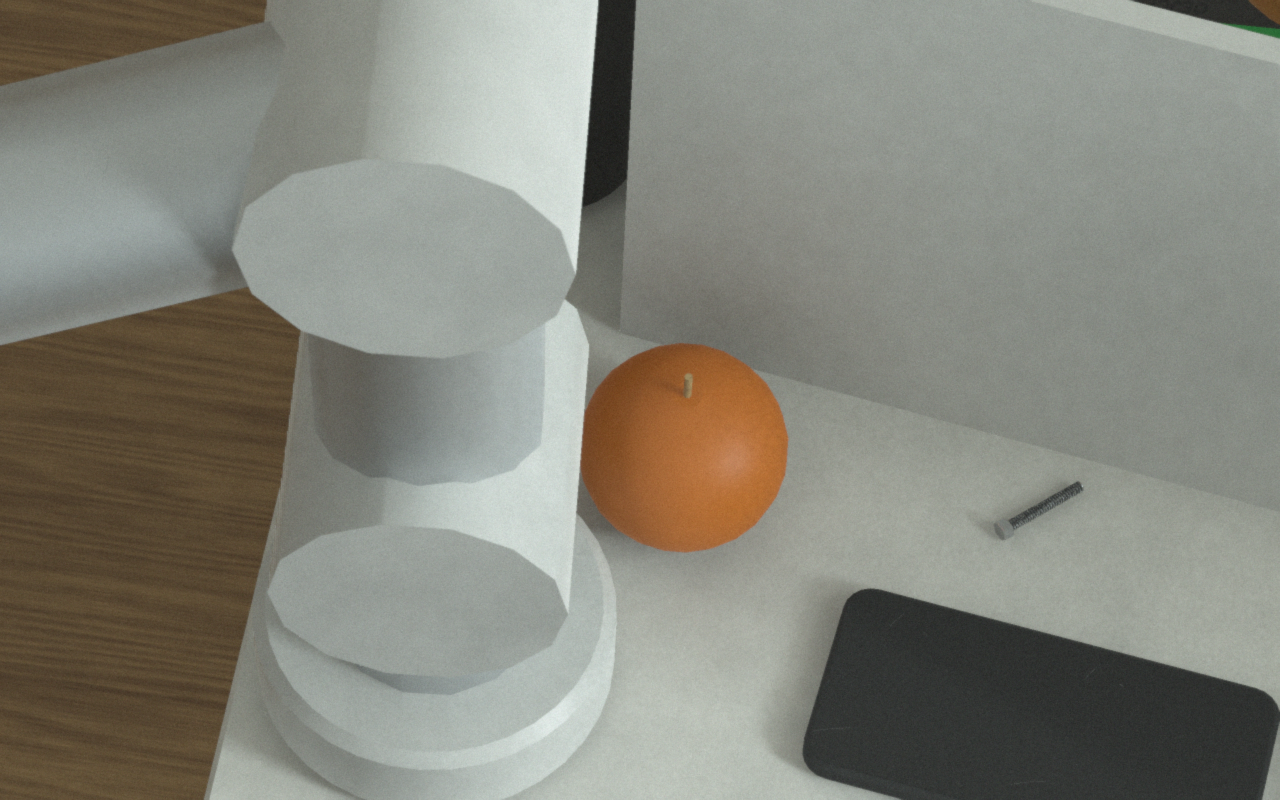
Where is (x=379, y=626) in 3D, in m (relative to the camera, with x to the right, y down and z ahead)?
(-0.075, 0.065, 1.141)

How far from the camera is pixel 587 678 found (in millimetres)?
1208

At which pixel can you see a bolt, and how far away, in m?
(1035, 511), 1.280 m

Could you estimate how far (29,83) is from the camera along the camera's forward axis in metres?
1.01

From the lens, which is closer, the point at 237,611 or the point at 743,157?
the point at 743,157

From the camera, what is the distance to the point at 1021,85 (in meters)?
1.15

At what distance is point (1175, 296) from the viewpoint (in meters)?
1.21

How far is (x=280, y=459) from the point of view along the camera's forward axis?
2.23 metres

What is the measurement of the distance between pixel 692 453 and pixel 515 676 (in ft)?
0.29

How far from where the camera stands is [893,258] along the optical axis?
123.9cm

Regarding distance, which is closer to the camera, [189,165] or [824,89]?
[189,165]

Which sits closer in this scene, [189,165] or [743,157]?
[189,165]

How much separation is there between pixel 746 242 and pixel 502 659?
17.8 centimetres

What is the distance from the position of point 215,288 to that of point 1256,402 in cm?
38.1

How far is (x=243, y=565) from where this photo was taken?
7.173 ft

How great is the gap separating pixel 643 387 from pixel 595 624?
0.252 feet

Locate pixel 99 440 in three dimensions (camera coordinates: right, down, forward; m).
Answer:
(-0.304, 0.023, 2.228)

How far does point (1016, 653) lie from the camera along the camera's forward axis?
1.25 m
